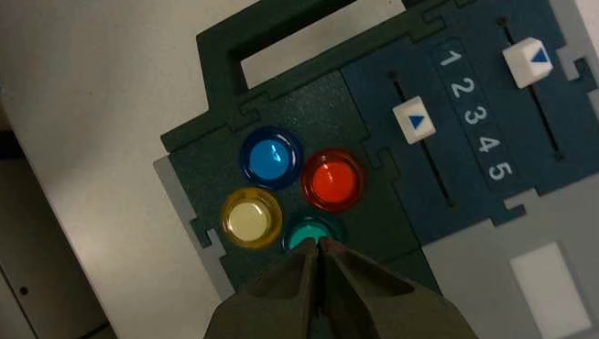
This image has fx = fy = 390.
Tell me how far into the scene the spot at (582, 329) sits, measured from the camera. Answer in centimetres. 19.4 centimetres
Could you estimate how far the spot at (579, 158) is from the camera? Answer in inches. 7.3 inches
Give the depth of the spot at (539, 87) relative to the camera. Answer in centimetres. 18.5 centimetres
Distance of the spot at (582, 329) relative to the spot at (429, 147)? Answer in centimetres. 12.1 centimetres
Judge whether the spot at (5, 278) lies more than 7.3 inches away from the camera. Yes
